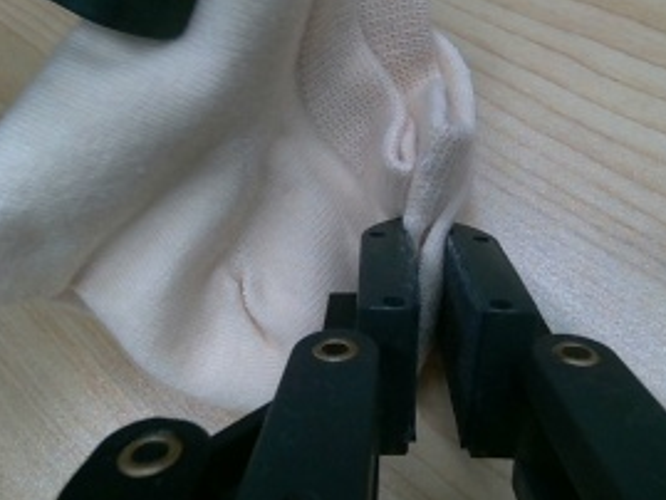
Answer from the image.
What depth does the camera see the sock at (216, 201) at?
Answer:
9.3 centimeters
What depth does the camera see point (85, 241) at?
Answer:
8.5 centimeters
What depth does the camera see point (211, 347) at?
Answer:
9.8 centimeters
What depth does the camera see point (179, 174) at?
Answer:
8.5 centimeters
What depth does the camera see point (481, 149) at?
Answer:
12.7 centimeters
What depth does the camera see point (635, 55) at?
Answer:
13.0 centimeters
